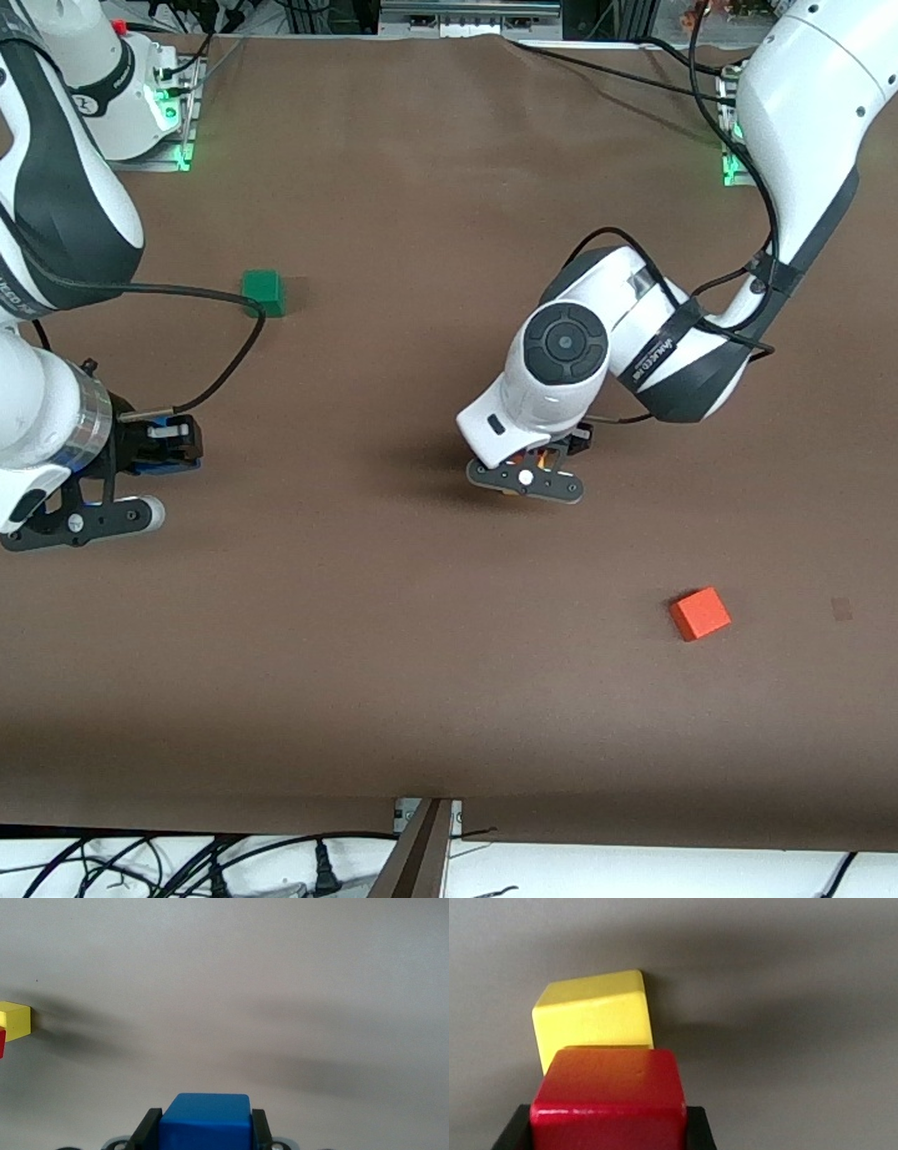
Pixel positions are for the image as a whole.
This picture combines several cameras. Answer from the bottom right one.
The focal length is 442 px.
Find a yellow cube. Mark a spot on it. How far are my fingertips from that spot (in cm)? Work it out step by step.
Where the fingertips would meet: pixel (610, 1129), depth ≈ 16.4 cm
Yellow cube: pixel (595, 1015), depth ≈ 18.9 cm
Ahead = object depth - fingertip depth = 18.9 - 16.4 = 2.5 cm
Right of the fingertips ≈ -0.8 cm
Down from the fingertips ≈ -4.0 cm
Distance = √(ahead² + right² + down²) = √(2.5² + (-0.8)² + (-4.0)²) = 4.8 cm
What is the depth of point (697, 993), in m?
0.237
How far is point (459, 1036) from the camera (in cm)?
23.7
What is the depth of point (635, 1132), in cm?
14.1
